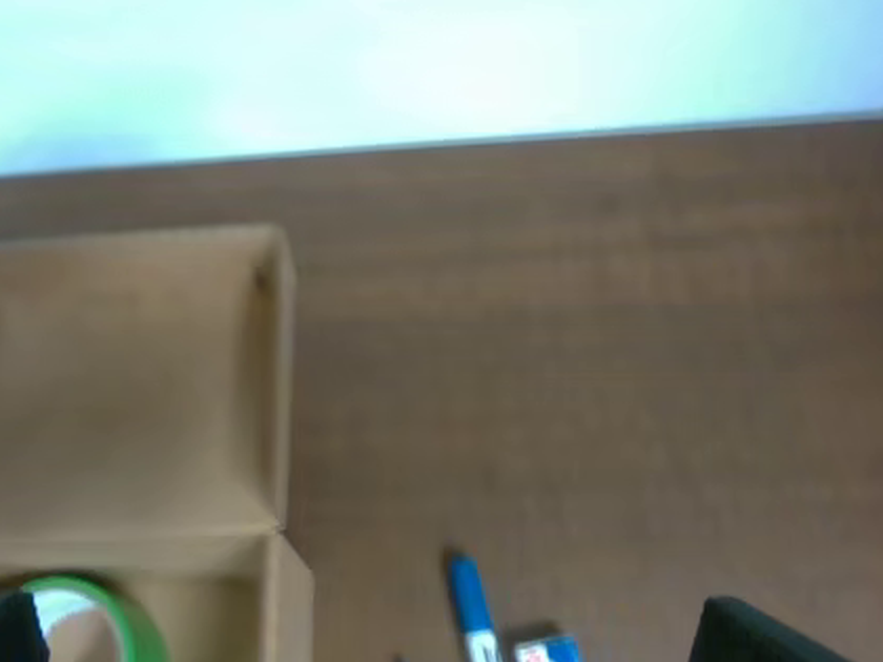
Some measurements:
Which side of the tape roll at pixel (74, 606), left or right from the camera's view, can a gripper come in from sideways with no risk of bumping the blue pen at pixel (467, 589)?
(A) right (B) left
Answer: (B)
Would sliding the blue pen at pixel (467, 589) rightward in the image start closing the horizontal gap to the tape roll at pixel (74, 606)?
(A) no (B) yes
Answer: (A)
